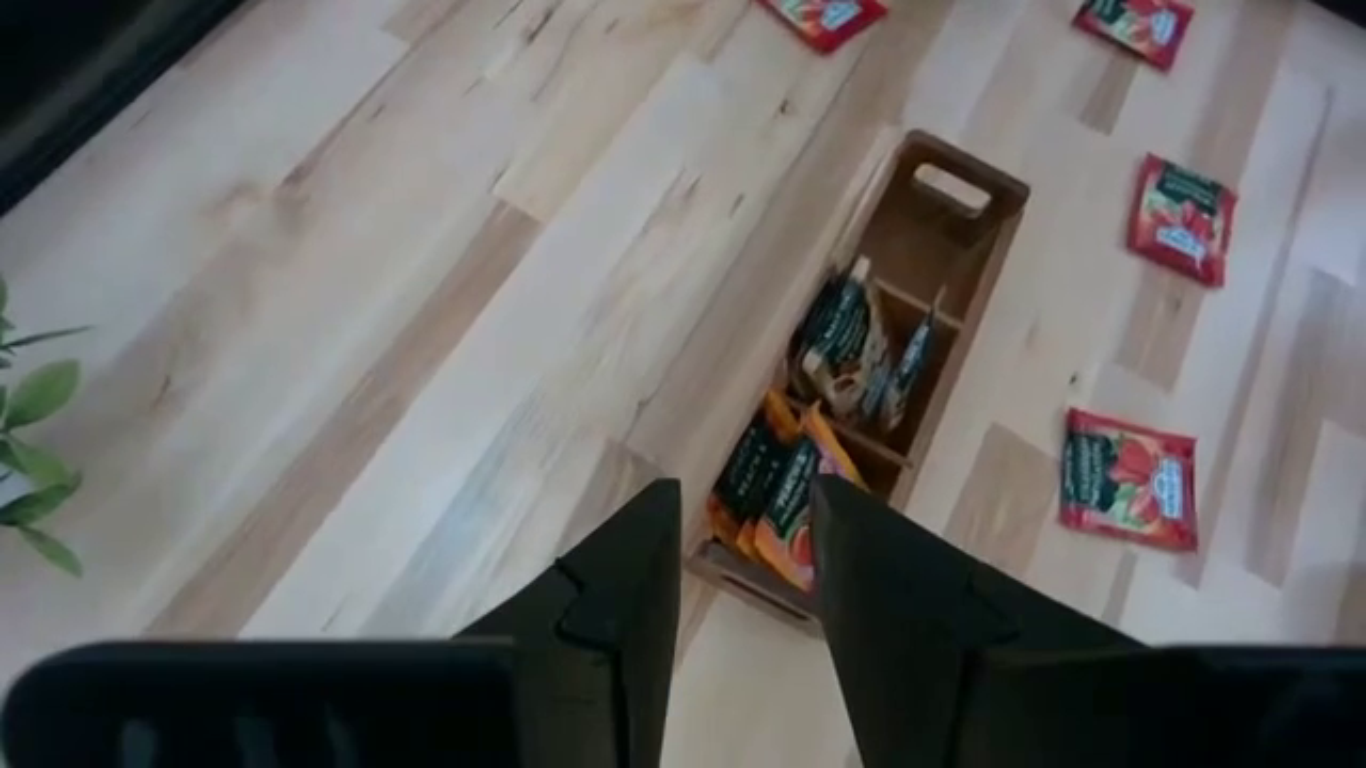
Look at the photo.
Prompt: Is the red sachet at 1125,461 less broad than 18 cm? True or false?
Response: true

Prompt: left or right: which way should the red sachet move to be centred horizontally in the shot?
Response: left

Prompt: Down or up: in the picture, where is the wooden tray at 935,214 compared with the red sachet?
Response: up

